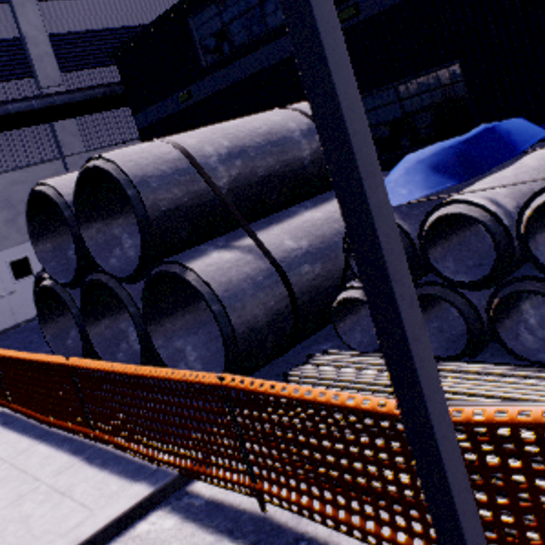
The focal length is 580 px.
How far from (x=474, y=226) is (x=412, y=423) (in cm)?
513

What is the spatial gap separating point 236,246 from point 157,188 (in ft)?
4.64

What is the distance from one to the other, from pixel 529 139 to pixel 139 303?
6.26 metres

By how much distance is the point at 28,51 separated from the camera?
62.9 feet

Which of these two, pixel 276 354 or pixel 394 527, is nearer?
pixel 394 527

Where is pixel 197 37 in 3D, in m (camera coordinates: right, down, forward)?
(-2.20, -6.76, 16.15)

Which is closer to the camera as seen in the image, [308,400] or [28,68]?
[308,400]

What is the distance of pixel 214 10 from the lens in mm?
15419

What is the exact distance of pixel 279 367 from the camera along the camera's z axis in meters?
8.59

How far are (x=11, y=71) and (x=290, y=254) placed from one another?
605 inches

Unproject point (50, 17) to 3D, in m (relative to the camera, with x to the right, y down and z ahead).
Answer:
(-8.23, -9.45, 20.00)

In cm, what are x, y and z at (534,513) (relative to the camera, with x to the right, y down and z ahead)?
(139, 130, 353)

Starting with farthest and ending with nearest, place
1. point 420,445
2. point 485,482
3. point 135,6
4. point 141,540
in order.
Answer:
1. point 135,6
2. point 141,540
3. point 485,482
4. point 420,445

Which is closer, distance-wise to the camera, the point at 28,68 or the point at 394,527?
the point at 394,527

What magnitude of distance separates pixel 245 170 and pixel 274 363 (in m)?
3.11

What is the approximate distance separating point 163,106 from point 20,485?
45.0ft

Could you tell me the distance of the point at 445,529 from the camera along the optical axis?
329cm

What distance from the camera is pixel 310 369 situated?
7663 millimetres

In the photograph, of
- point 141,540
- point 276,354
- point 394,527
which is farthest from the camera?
point 276,354

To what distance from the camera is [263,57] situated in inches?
581

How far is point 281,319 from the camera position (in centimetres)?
830

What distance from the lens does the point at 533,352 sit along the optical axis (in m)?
6.78

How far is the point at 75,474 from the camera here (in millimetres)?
6566
